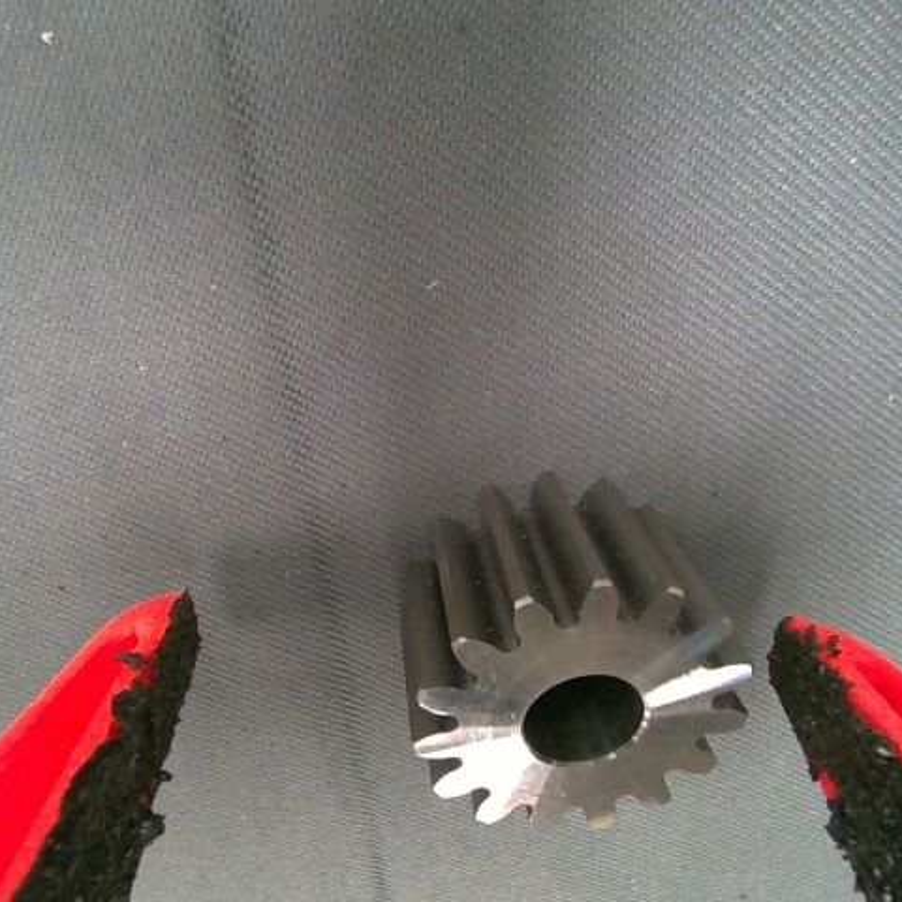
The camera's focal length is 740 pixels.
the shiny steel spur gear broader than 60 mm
nope
